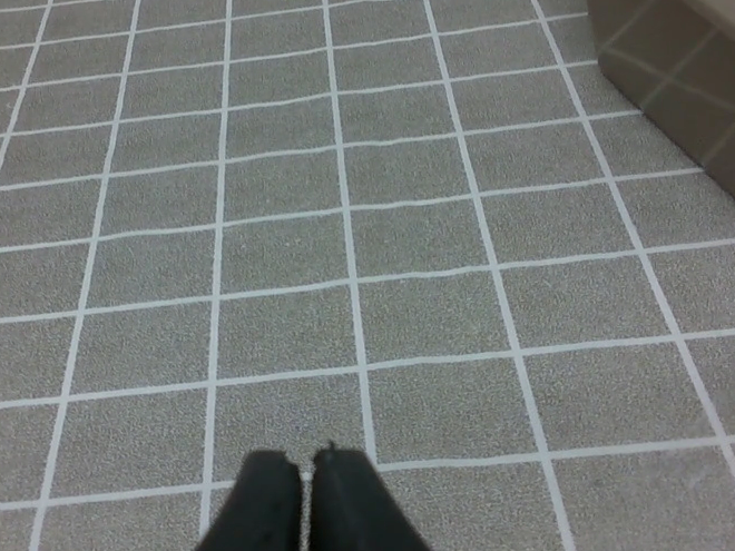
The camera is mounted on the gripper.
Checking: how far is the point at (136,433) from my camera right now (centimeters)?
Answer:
In camera coordinates, the point at (136,433) has a depth of 29.7 centimeters.
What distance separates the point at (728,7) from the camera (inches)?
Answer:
The distance from the camera to the point at (728,7) is 11.1 inches.
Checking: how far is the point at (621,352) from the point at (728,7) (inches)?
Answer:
The distance from the point at (621,352) to the point at (728,7) is 4.0 inches.
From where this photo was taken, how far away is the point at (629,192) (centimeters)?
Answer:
From the viewpoint of this photo, the point at (629,192) is 36.6 centimeters away.
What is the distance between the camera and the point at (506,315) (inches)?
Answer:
From where the picture was taken, the point at (506,315) is about 12.8 inches away.
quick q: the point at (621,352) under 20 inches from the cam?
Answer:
yes
